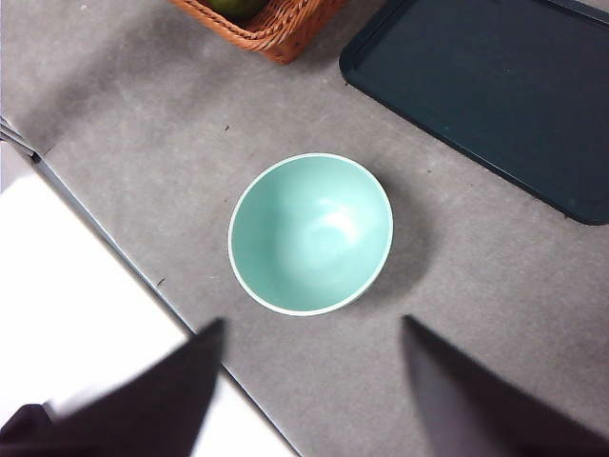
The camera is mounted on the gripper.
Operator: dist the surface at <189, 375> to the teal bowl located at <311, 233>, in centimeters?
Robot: 26.0 centimeters.
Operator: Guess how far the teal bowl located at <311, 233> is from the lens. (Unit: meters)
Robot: 0.351 meters.
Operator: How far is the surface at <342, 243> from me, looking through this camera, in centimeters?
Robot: 34.1 centimeters.
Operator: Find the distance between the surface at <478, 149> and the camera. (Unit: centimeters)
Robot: 34.2 centimeters.
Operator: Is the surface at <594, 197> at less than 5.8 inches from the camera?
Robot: No.
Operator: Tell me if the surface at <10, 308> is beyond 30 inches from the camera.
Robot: No.
